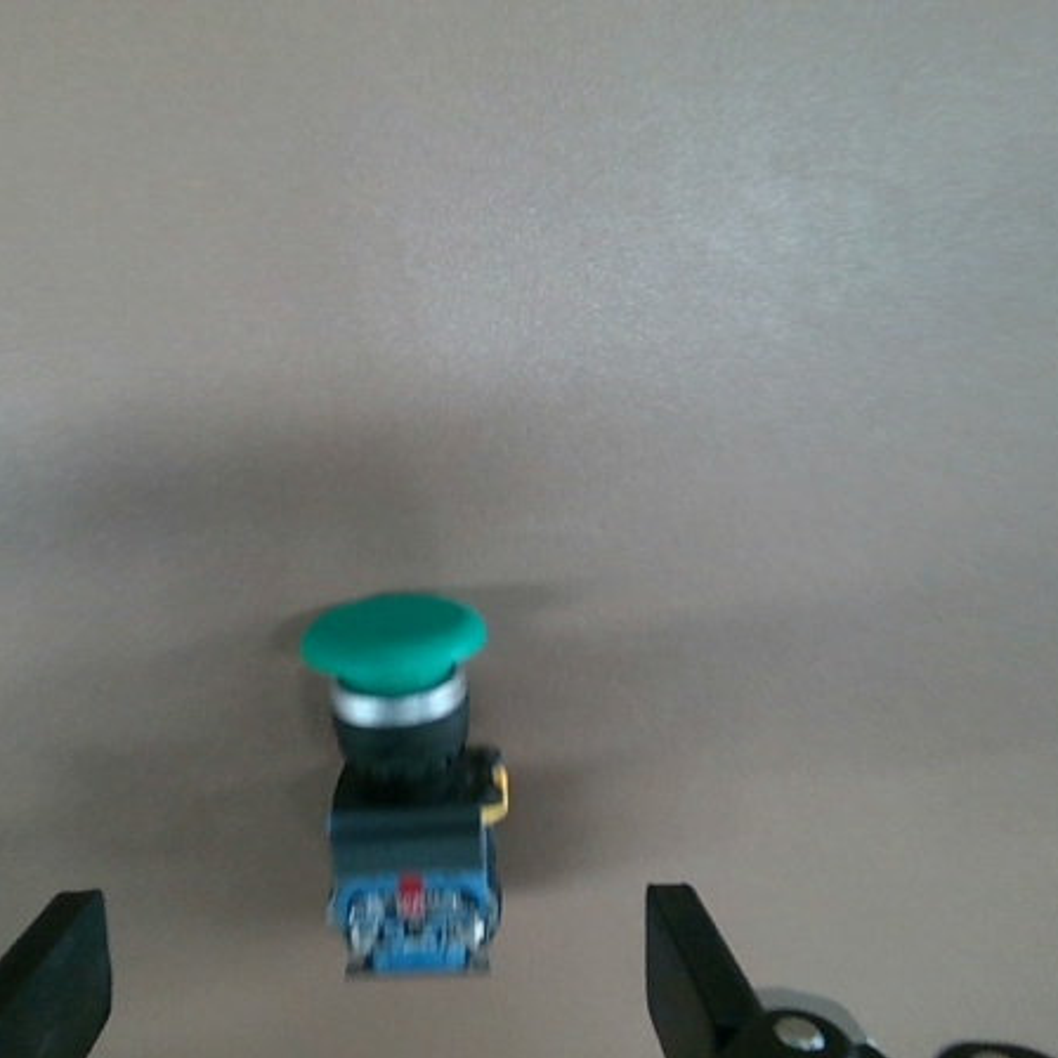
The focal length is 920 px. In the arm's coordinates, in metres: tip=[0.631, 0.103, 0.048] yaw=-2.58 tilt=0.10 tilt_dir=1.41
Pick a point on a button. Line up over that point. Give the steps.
Button: at (397, 766)
Spot straight below the gripper: (393, 832)
Error right in the picture: about 0.000 m
Error up in the picture: about 0.014 m
Picture right, in the arm's axes = (cos(yaw), sin(yaw)) = (cos(-2.58), sin(-2.58)) = (-0.846, -0.533)
Picture up, in the arm's axes = (-sin(yaw), cos(yaw)) = (0.533, -0.846)
Move = error right * picture right + error up * picture up = 0.000 * (-0.846, -0.533) + 0.014 * (0.533, -0.846) = (0.007, -0.012) m
New position = tip + move = (0.631, 0.103) + (0.007, -0.012) = (0.638, 0.091) m
Distance to move = sqrt(0.007^2 + (-0.012)^2) = 0.014 m
Lined up before the move (within 0.02 m)? 0.014 < 0.02, so yes
